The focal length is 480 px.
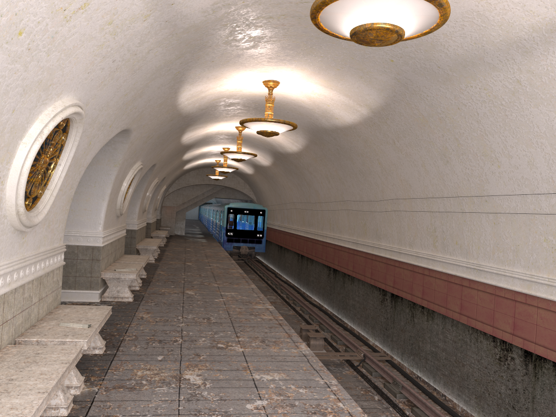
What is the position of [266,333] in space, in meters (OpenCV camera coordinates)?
(-0.16, 1.82, 7.00)

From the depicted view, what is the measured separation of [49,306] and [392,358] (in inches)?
262

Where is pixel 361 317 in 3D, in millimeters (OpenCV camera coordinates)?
(2001, 2609, 11484)

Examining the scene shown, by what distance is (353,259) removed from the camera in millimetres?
12006

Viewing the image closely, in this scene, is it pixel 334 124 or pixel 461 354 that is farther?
pixel 334 124

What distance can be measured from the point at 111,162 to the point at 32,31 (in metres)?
5.44

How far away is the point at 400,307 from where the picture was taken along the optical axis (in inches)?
374

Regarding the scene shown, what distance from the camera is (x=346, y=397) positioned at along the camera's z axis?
15.5 ft

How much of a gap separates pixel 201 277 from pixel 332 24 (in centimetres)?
936

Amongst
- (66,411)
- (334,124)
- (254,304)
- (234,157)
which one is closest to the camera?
(66,411)

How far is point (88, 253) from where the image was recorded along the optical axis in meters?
8.41

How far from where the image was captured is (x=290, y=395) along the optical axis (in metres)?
4.70

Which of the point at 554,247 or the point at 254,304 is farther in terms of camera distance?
the point at 254,304

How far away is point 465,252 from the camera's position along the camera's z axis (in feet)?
23.8

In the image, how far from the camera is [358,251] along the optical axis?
11.7 meters

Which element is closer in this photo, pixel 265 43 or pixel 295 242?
pixel 265 43

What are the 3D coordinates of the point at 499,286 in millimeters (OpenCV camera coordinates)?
(2947, 1043, 6398)

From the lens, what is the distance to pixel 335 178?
12.4 m

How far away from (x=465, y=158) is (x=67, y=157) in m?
5.06

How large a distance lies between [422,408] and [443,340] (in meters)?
1.34

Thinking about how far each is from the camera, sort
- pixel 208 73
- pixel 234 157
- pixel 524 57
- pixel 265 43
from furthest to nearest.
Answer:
1. pixel 234 157
2. pixel 208 73
3. pixel 265 43
4. pixel 524 57

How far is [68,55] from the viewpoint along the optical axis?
138 inches

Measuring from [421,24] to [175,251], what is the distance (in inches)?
632
